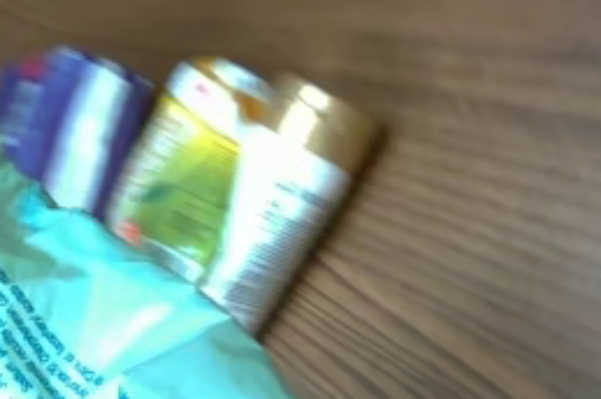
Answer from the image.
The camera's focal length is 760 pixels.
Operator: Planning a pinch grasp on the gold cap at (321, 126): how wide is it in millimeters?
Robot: about 24 mm
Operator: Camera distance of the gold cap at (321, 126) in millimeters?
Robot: about 315 mm
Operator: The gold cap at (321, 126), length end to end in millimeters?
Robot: about 48 mm
